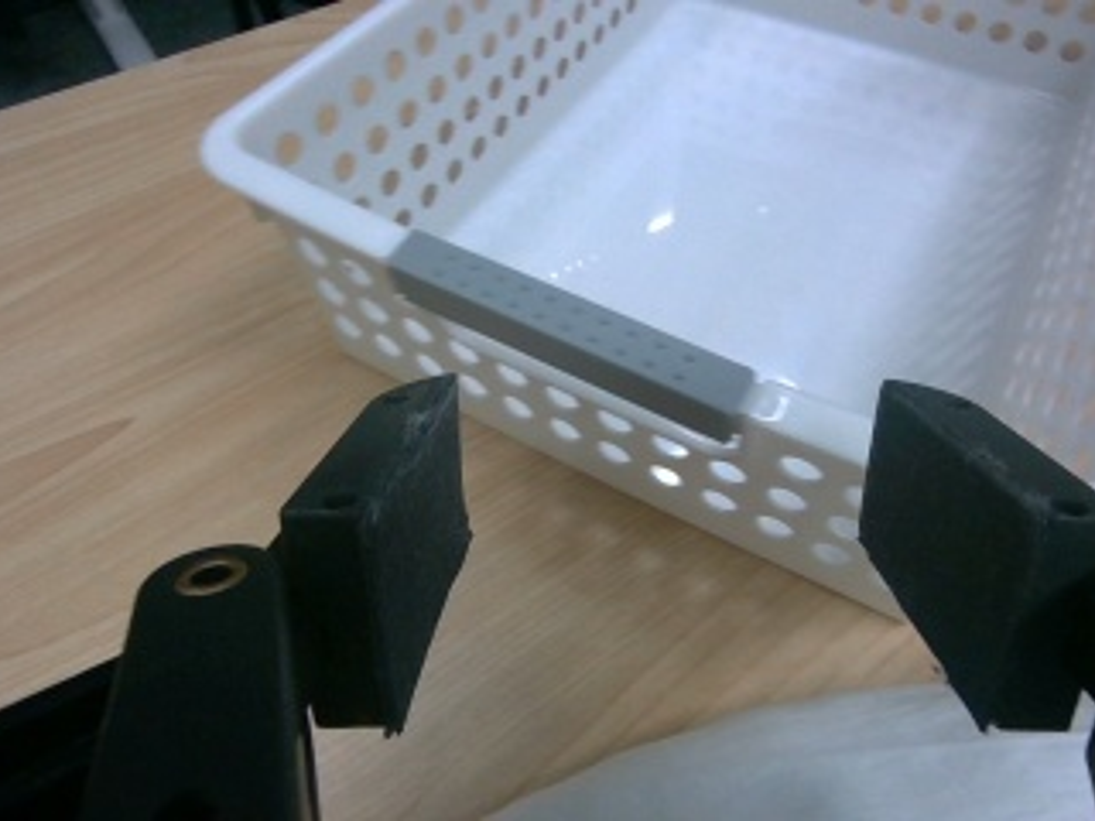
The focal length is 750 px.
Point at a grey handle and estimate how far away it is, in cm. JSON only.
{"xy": [621, 354], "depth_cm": 14.5}
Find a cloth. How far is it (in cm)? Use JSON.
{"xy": [884, 754], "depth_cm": 17.1}
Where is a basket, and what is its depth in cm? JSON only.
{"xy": [682, 213], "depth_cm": 28.2}
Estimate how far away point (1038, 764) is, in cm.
16.8
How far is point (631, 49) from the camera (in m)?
0.340
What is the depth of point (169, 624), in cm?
6.2
